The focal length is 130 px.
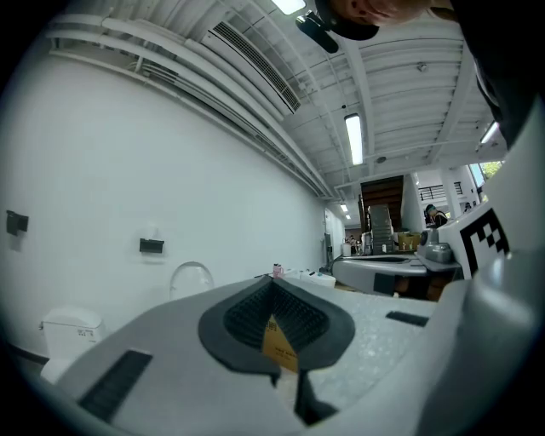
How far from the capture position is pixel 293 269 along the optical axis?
209.1 centimetres

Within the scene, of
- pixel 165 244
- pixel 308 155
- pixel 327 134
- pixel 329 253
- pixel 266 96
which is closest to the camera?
pixel 165 244

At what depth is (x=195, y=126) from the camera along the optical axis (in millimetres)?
1108

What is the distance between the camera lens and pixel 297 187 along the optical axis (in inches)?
109.73

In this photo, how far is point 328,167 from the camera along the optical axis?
2756 millimetres

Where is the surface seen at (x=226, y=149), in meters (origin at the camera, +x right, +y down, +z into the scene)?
(-0.540, -0.819, 1.419)

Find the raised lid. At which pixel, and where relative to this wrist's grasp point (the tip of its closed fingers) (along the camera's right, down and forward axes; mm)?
(192, 277), offset (-567, 381, 675)

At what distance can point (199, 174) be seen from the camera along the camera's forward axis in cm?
113.8

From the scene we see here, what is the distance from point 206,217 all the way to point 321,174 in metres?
2.811

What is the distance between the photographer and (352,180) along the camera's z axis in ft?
10.147

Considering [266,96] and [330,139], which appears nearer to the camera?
[266,96]

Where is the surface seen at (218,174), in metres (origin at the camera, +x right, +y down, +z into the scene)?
(-0.566, -0.452, 1.309)

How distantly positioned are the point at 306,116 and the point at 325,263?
142.60 inches

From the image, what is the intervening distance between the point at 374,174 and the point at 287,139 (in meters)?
2.540

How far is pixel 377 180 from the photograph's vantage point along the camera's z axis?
8.985 feet

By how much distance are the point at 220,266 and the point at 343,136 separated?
8.763 feet

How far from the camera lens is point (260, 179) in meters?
1.840

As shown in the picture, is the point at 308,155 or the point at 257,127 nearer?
the point at 257,127
